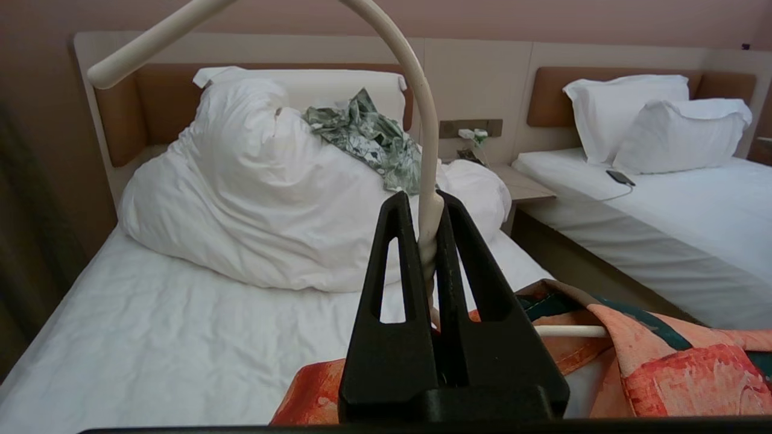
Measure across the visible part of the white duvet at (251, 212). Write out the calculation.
Physical size ≈ 44.8 cm
Edges: (229, 276), (289, 108)
Size in pixels = √((289 − 229)² + (276 − 108)²) = 178 px
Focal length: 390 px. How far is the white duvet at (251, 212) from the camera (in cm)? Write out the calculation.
Distance = focal length × physical size / size in pixels = 390 × 44.8 / 178 = 98.2 cm
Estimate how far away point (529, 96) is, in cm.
195.7
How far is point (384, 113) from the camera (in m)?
1.548
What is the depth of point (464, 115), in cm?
190.1
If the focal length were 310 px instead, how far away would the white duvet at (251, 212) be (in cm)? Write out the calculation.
Distance = focal length × physical size / size in pixels = 310 × 44.8 / 178 = 78.0 cm
